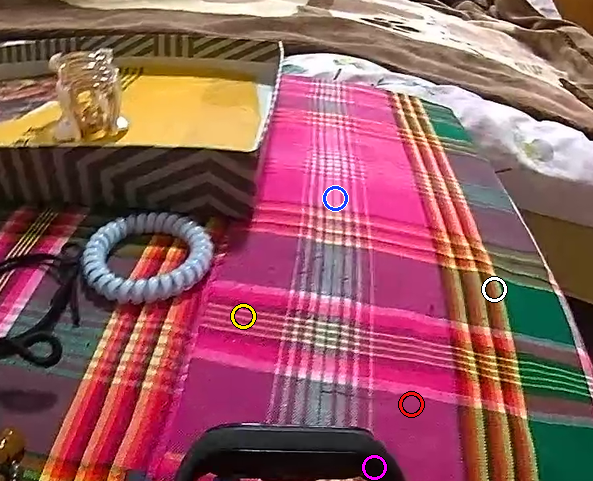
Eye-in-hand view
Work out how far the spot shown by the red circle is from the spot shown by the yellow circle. 0.068 meters
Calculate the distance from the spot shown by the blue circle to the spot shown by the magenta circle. 0.163 meters
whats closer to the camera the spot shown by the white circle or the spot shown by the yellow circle The spot shown by the yellow circle
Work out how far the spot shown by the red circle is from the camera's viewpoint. 0.158 meters
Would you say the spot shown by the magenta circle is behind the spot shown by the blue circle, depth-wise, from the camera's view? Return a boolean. False
